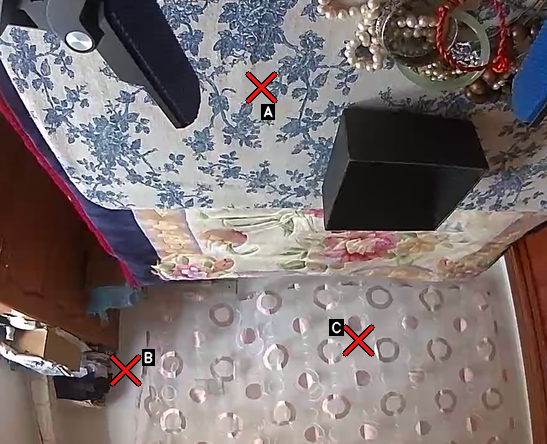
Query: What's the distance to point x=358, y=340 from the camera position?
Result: approx. 2.13 m
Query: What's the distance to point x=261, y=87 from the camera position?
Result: approx. 0.30 m
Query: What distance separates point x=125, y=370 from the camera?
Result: approx. 2.09 m
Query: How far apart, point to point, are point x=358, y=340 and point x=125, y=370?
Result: approx. 1.43 m
